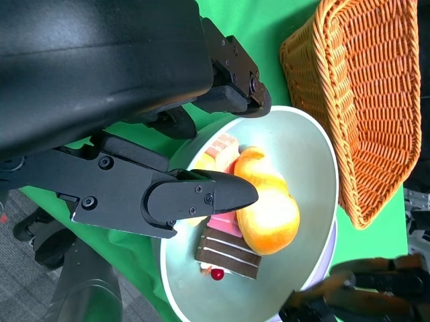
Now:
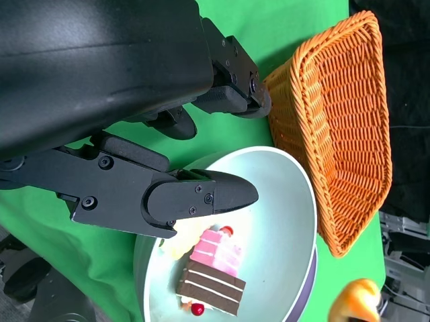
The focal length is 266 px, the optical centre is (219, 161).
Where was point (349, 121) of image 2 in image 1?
[376, 88]
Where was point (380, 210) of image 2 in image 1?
[404, 185]
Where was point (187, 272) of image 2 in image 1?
[205, 239]
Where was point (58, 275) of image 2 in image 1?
[82, 244]
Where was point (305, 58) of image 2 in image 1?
[330, 12]
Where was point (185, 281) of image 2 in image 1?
[204, 248]
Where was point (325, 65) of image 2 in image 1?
[351, 25]
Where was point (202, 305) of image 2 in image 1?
[222, 270]
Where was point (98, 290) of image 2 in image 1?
[118, 255]
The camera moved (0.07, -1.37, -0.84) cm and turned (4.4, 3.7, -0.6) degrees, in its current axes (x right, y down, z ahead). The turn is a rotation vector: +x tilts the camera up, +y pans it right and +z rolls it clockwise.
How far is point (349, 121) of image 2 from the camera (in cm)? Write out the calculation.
Match in image 1: (376, 88)
Lens distortion: small
Corrected for the turn = (376, 88) rotated by (-4.4, -3.7, 0.6) degrees = (352, 113)
Shift in y = 113 − 121 = -8 px, too small to triangulate
Estimated depth ≈ 42.8 cm
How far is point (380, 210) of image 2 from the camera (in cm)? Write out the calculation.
Match in image 1: (404, 185)
Lens distortion: small
Corrected for the turn = (404, 185) rotated by (-4.4, -3.7, 0.6) degrees = (381, 206)
Shift in y = 206 − 210 = -4 px, too small to triangulate
Estimated depth ≈ 104.5 cm
